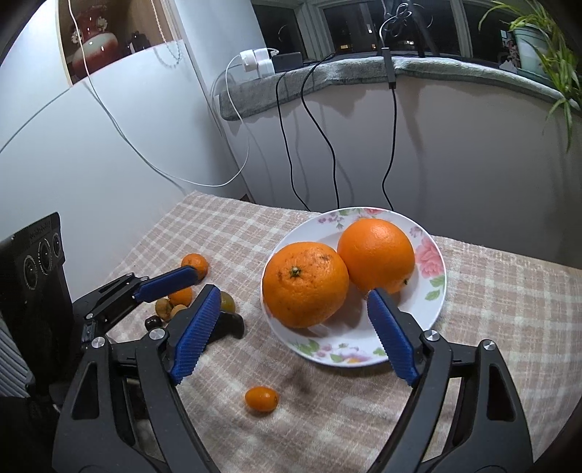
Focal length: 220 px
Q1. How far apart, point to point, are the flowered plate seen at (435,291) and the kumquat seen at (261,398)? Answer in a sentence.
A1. Measured in 3D, the distance from the flowered plate seen at (435,291) to the kumquat seen at (261,398) is 17.1 cm.

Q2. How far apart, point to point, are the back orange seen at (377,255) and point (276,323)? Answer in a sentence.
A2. Measured in 3D, the distance from the back orange seen at (377,255) to point (276,323) is 10.2 cm.

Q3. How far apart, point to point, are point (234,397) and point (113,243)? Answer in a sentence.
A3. Measured in 3D, the distance from point (234,397) to point (113,243) is 41.7 cm.

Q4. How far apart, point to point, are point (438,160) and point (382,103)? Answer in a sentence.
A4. Measured in 3D, the distance from point (438,160) to point (382,103) is 14.0 cm.

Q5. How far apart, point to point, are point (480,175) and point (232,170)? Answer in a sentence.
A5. Measured in 3D, the distance from point (480,175) to point (232,170) is 62.2 cm.

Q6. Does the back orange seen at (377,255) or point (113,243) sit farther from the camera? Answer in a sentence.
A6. Between the back orange seen at (377,255) and point (113,243), the one lying at greater depth is point (113,243).

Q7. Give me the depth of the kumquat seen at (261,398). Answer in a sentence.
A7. The kumquat seen at (261,398) is at a depth of 14.2 cm.

